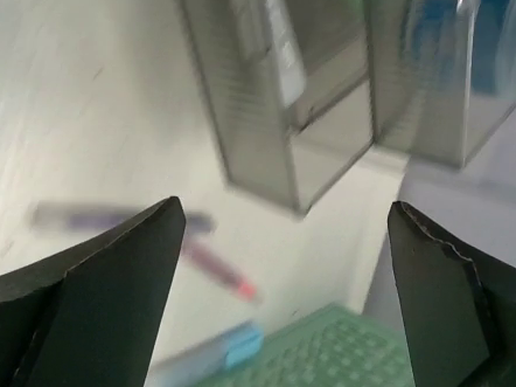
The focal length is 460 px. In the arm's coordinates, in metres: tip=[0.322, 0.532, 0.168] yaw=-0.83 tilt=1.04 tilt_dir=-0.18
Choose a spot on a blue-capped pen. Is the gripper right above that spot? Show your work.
Blue-capped pen: at (204, 357)
Spot straight below the gripper: (69, 137)
Error right in the picture ≈ 0.077 m
Error up in the picture ≈ -0.195 m
Picture right, in the arm's axes = (cos(yaw), sin(yaw)) = (cos(-0.83), sin(-0.83)) = (0.675, -0.738)
Picture up, in the arm's axes = (-sin(yaw), cos(yaw)) = (0.738, 0.675)
Move = error right × picture right + error up × picture up = 0.077 × (0.675, -0.738) + (-0.195) × (0.738, 0.675) = (-0.092, -0.188) m
Goal = tip + move = (0.322, 0.532) + (-0.092, -0.188) = (0.230, 0.344) m
Length of the move = √((-0.092)² + (-0.188)²) = 0.209 m
Lined up (within 0.02 m)? 0.209 ≥ 0.02, so no
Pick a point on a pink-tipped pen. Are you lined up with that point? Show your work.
Pink-tipped pen: at (200, 260)
Spot straight below the gripper: (69, 137)
Error right in the picture ≈ 0.077 m
Error up in the picture ≈ -0.107 m
Picture right, in the arm's axes = (cos(yaw), sin(yaw)) = (cos(-0.83), sin(-0.83)) = (0.675, -0.738)
Picture up, in the arm's axes = (-sin(yaw), cos(yaw)) = (0.738, 0.675)
Move = error right × picture right + error up × picture up = 0.077 × (0.675, -0.738) + (-0.107) × (0.738, 0.675) = (-0.027, -0.129) m
Goal = tip + move = (0.322, 0.532) + (-0.027, -0.129) = (0.295, 0.403) m
Length of the move = √((-0.027)² + (-0.129)²) = 0.132 m
Lined up (within 0.02 m)? 0.132 ≥ 0.02, so no
